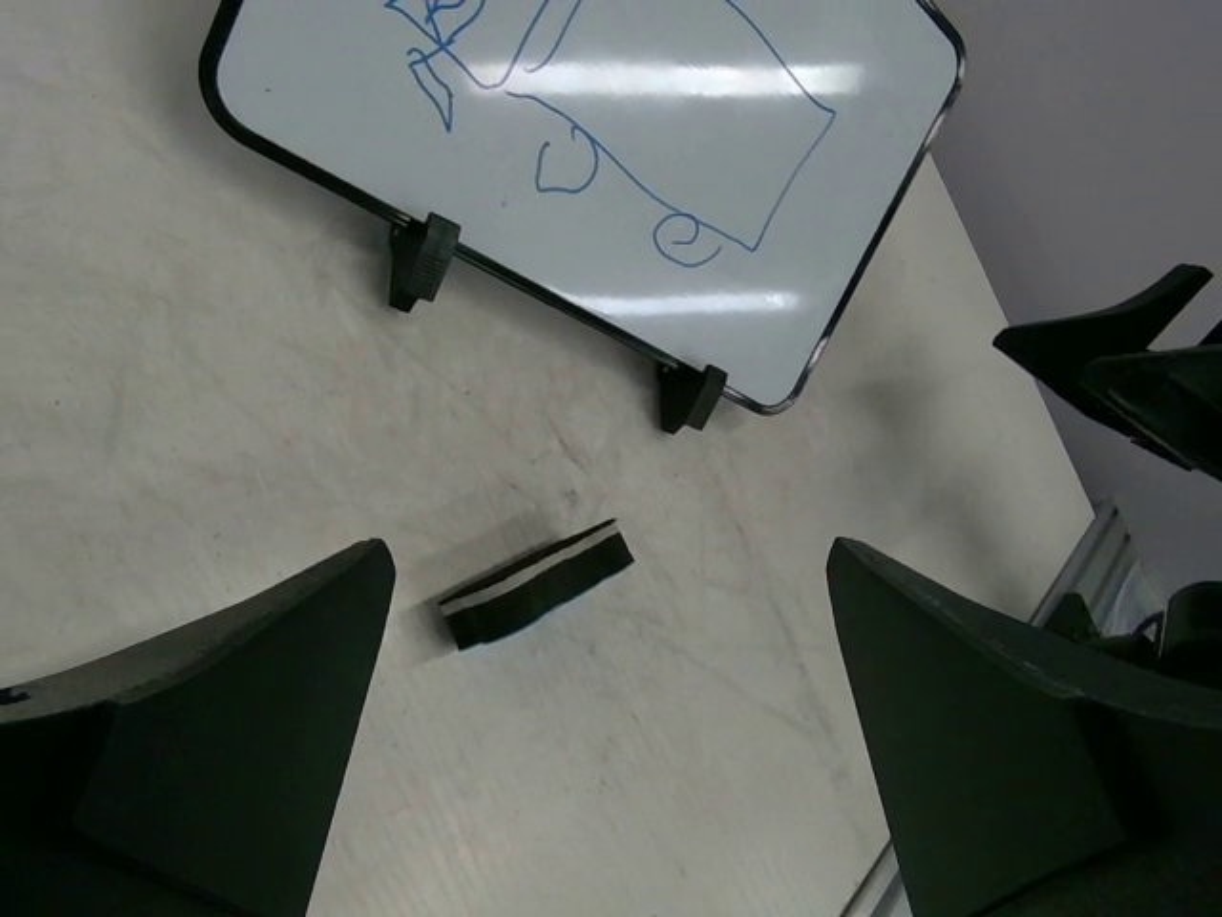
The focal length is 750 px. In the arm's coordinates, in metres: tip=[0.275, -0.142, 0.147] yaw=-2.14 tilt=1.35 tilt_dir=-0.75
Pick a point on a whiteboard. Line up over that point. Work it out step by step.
Whiteboard: at (690, 167)
Going straight down, the gripper lands at: (362, 650)
Gap right in the image ≈ 0.088 m
Gap up in the image ≈ 0.205 m
Image right, in the arm's axes = (cos(yaw), sin(yaw)) = (cos(-2.14), sin(-2.14)) = (-0.539, -0.842)
Image up, in the arm's axes = (-sin(yaw), cos(yaw)) = (0.842, -0.539)
Move = gap right * image right + gap up * image up = 0.088 * (-0.539, -0.842) + 0.205 * (0.842, -0.539) = (0.125, -0.185) m
Target = tip + move = (0.275, -0.142) + (0.125, -0.185) = (0.400, -0.327) m
Length of the move = sqrt(0.125^2 + (-0.185)^2) = 0.223 m
Lined up before moving (within 0.02 m)? 0.223 >= 0.02, so no
